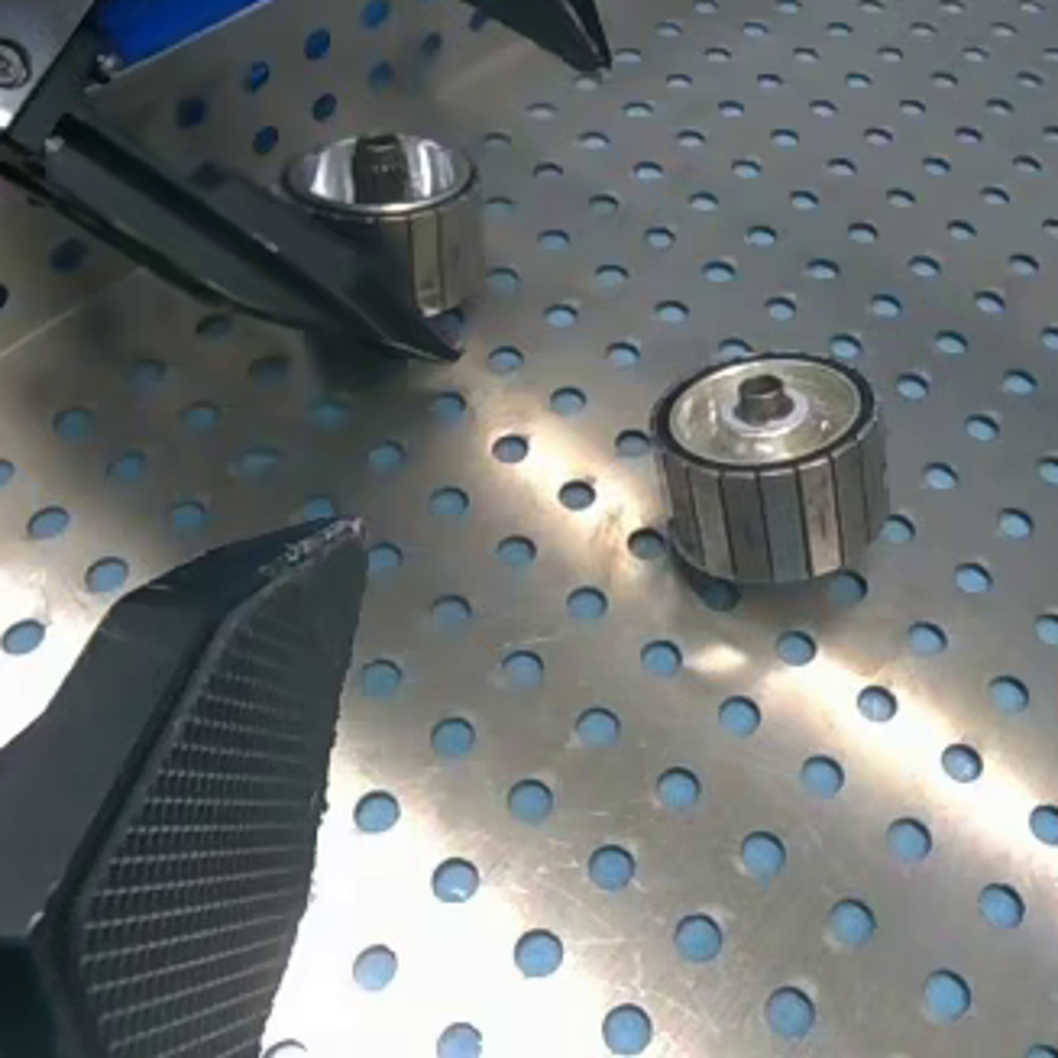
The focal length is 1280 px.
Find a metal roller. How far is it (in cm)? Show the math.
Location: (771, 441)
Edges: (669, 488), (882, 449)
Apparent size = √((882 - 669)² + (488 - 449)²) = 217 px
Physical size ≈ 3.4 cm
Depth = focal length · physical size / apparent size = 1280 · 3.4 / 217 = 20.1 cm
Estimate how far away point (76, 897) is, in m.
0.059
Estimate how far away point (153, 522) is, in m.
0.216
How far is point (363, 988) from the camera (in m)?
0.171
